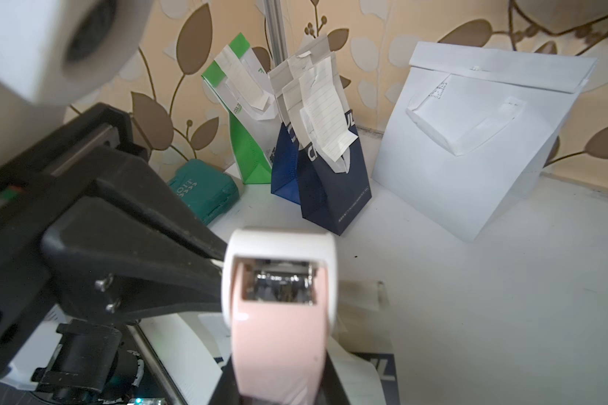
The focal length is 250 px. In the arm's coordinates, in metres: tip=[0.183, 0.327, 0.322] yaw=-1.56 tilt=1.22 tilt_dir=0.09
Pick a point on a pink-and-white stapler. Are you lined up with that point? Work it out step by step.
Pink-and-white stapler: at (279, 305)
Going straight down, the gripper lands at: (274, 356)
Offset right in the picture ≈ 0.010 m
Offset up in the picture ≈ 0.000 m
Picture right, in the arm's axes = (cos(yaw), sin(yaw)) = (cos(-1.56), sin(-1.56)) = (0.011, -1.000)
Picture up, in the arm's axes = (-sin(yaw), cos(yaw)) = (1.000, 0.011)
Move = offset right · picture right + offset up · picture up = 0.010 · (0.011, -1.000) + 0.000 · (1.000, 0.011) = (0.000, -0.010) m
New position = tip + move = (0.183, 0.327) + (0.000, -0.010) = (0.183, 0.317) m
Distance to move = √(0.000² + (-0.010)²) = 0.010 m
Lined up (within 0.02 m)? 0.010 < 0.02, so yes
